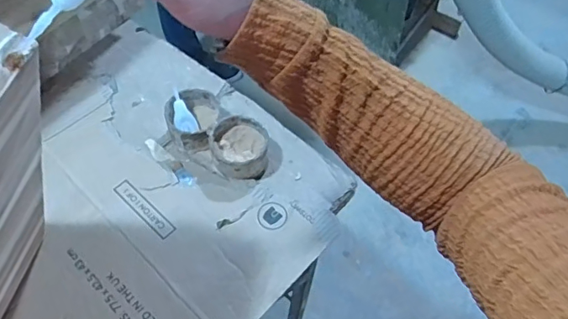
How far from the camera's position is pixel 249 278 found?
0.610 m

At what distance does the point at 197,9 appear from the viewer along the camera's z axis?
268 mm

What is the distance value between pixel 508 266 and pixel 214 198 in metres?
0.452

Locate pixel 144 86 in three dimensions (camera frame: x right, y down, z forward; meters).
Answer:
(-0.225, -0.119, 0.773)

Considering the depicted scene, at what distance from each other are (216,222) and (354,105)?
1.225ft

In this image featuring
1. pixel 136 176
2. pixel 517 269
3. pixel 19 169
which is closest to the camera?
pixel 517 269

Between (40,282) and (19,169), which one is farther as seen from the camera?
(40,282)

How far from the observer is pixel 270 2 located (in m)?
0.280

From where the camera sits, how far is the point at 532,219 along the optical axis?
0.282 metres

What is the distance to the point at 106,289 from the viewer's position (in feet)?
1.937

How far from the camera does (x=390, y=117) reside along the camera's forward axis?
32.0 centimetres

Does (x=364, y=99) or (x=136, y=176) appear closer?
(x=364, y=99)

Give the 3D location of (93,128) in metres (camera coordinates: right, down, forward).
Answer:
(-0.288, -0.048, 0.722)

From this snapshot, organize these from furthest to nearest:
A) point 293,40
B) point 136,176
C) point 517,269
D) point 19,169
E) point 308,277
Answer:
point 308,277 > point 136,176 > point 19,169 > point 293,40 > point 517,269

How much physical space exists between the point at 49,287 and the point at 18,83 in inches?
15.00

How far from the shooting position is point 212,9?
0.884 feet

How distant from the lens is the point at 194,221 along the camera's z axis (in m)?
0.643

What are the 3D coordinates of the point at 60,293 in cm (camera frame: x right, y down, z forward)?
(-27.6, 16.5, 58.9)

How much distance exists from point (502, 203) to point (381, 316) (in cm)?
120.0

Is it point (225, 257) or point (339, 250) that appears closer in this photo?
point (225, 257)

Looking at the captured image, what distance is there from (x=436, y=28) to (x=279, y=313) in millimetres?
1345

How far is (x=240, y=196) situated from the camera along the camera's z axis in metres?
0.661

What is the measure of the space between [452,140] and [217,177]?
414mm
